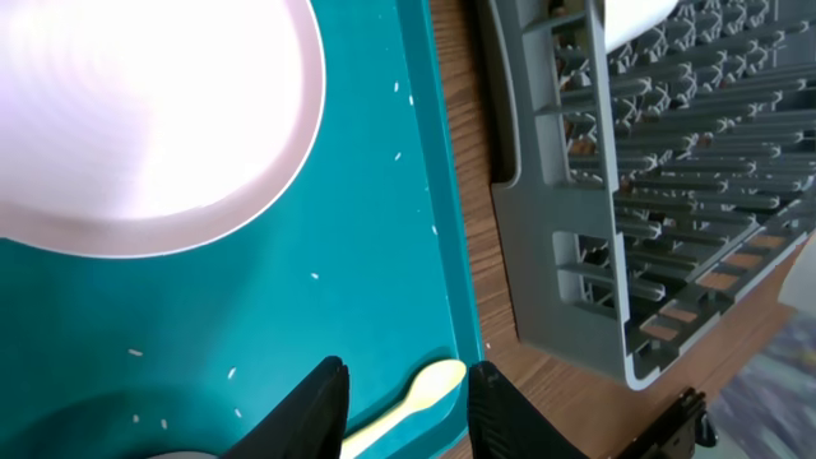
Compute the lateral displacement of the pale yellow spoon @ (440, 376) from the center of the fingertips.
2.5 centimeters right, more or less.
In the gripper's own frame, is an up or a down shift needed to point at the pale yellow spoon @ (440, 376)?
You'd move down.
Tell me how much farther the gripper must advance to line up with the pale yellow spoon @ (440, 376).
Around 16.9 centimeters forward.
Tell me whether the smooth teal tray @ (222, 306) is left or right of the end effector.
Left, judging by the image.
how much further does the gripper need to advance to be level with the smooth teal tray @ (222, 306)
12.6 centimeters ahead.
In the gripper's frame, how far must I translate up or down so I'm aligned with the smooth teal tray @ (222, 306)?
Move the gripper 7.4 centimeters down.
